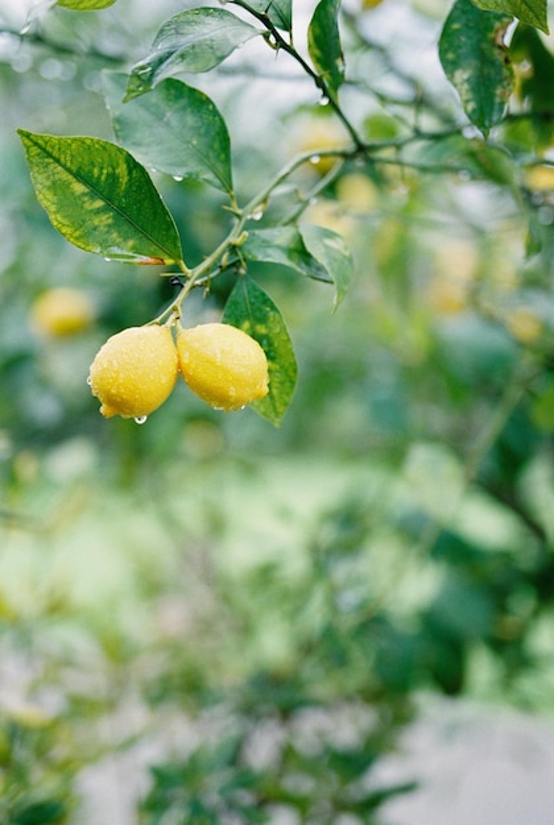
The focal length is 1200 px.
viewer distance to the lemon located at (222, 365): 81.2 cm
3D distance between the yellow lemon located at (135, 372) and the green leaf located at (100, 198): 13.4 cm
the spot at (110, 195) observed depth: 84.4 cm
